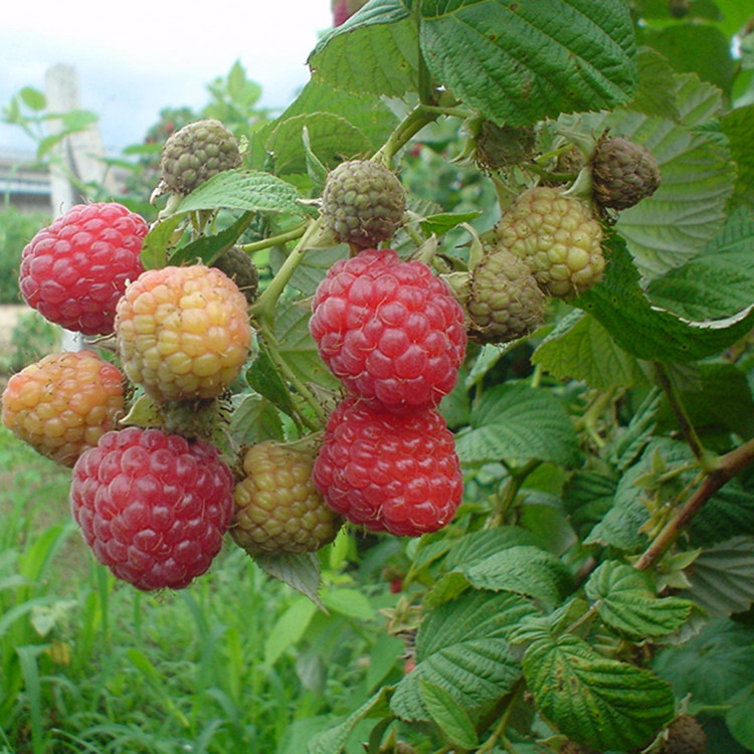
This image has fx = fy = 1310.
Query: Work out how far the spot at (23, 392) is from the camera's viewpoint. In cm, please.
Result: The spot at (23, 392) sits about 17.9 centimeters away.
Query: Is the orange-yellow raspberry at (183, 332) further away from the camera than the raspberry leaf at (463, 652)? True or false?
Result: False
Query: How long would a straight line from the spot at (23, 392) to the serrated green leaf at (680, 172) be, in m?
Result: Best guess: 0.127 meters.
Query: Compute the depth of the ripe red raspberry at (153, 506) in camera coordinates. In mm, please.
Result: 171 millimeters.
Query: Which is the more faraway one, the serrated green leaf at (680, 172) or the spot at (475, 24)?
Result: The serrated green leaf at (680, 172) is the more distant one.
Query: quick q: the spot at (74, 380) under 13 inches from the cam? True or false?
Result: True
